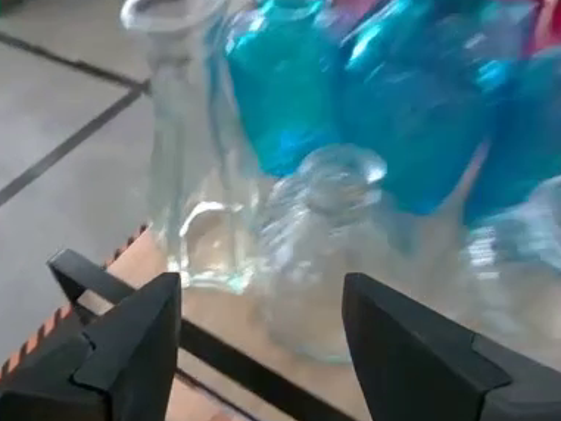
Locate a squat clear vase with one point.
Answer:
(318, 261)

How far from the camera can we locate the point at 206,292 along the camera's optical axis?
0.710 ft

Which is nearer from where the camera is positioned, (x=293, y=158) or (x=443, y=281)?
(x=443, y=281)

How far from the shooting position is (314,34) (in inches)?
8.58

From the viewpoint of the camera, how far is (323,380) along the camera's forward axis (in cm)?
19.4

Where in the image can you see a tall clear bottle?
(178, 118)

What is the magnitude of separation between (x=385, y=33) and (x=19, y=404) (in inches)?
7.50

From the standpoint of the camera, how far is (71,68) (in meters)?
2.275

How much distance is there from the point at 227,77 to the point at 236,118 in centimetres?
1.7

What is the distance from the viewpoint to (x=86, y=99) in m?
2.089

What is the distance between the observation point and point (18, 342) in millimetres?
1266

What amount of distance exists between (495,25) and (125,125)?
6.281ft

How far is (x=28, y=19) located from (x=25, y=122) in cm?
107.5

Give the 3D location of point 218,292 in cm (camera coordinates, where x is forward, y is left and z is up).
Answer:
(21.7, 2.9, -3.7)

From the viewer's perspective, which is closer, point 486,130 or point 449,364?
point 449,364

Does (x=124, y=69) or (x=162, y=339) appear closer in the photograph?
(x=162, y=339)

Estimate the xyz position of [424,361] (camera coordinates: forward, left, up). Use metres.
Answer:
(0.074, -0.021, -0.023)

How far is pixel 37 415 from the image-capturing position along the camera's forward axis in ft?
0.127

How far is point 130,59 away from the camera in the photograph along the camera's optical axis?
2308 millimetres
